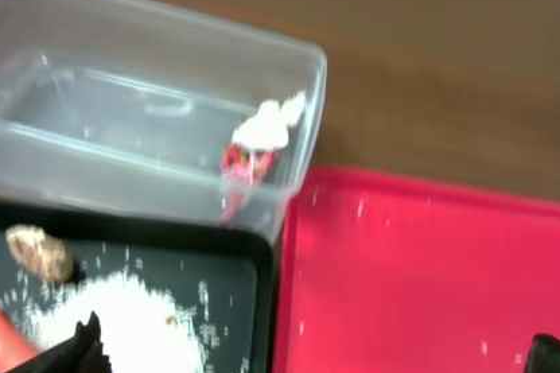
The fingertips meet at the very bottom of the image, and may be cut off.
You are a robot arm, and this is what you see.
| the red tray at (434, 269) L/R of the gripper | Right. |
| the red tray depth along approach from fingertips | 29 cm. |
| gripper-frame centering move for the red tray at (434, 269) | Right: 12 cm, down: 18 cm. |
